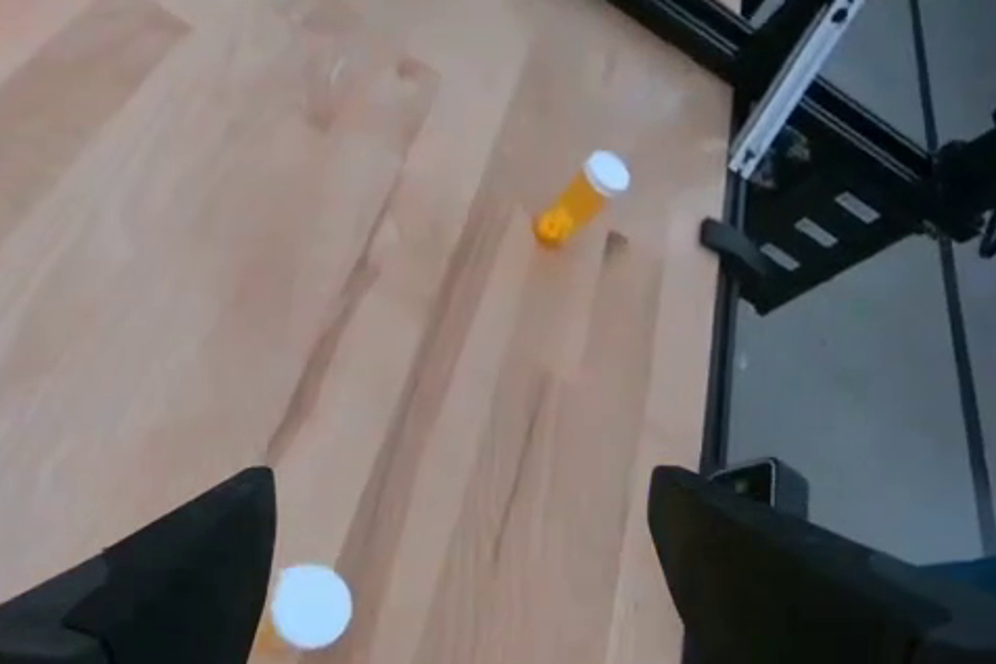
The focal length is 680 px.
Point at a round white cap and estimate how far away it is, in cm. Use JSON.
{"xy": [310, 602], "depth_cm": 21.9}
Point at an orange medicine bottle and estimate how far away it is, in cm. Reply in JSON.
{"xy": [602, 178], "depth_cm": 36.9}
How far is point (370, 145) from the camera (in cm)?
39.4
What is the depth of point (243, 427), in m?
0.297
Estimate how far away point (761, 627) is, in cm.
7.9
